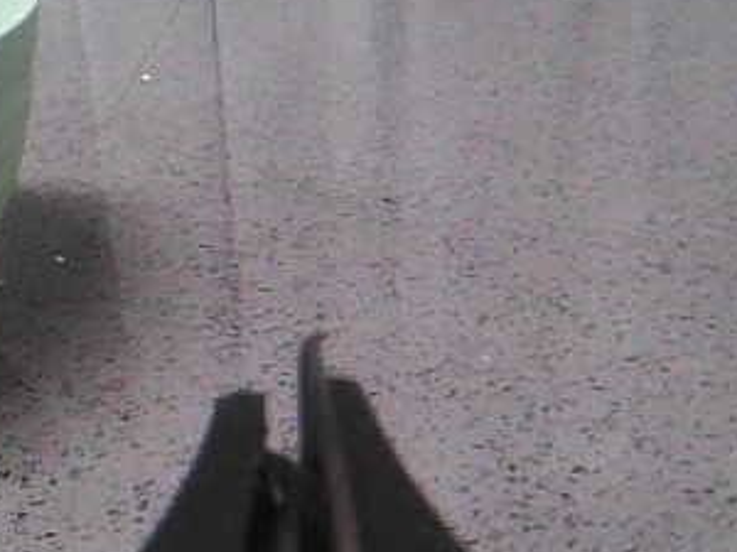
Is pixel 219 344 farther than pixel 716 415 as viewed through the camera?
Yes

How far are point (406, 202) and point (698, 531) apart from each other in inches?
7.21

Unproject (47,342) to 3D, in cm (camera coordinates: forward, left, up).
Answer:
(34.1, 9.1, -1.9)

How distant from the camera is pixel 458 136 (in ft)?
1.586

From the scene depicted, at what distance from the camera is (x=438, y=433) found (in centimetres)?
30.1

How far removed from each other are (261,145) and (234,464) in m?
0.387

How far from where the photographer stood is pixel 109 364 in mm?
330

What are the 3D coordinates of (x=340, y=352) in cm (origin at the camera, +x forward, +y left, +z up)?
(33.5, 0.8, -2.1)

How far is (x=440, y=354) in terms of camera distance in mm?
333

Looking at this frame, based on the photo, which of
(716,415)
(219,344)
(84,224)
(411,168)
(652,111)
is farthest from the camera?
(652,111)

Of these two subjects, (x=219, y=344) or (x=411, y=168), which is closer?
(x=219, y=344)

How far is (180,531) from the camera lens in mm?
88

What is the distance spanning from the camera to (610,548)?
0.864ft

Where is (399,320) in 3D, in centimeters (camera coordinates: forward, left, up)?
(35.0, -0.9, -1.2)

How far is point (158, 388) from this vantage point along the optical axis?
1.044 ft

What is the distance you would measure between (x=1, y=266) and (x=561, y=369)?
0.591 ft

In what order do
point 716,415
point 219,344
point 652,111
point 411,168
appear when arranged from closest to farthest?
point 716,415 → point 219,344 → point 411,168 → point 652,111

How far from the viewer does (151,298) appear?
36.4 centimetres

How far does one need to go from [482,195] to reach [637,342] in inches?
4.27

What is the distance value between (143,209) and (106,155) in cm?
6.1

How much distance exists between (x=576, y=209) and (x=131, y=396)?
174 millimetres

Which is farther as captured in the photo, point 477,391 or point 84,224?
point 84,224

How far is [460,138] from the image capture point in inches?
18.92
